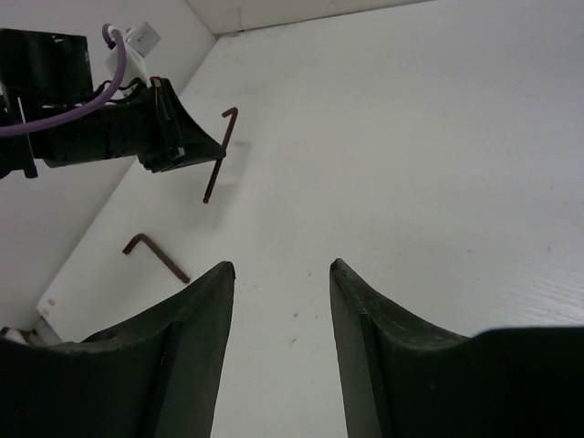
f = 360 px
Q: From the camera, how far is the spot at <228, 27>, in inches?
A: The camera is 31.2 in from the spot at <228, 27>.
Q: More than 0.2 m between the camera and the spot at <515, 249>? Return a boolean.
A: true
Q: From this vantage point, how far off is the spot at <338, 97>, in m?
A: Roughly 0.523 m.
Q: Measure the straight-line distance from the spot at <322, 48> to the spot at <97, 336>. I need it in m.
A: Somewhere around 0.619 m.
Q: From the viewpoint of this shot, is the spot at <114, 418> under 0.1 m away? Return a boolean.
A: true
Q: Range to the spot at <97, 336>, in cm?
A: 7.6 cm, roughly.
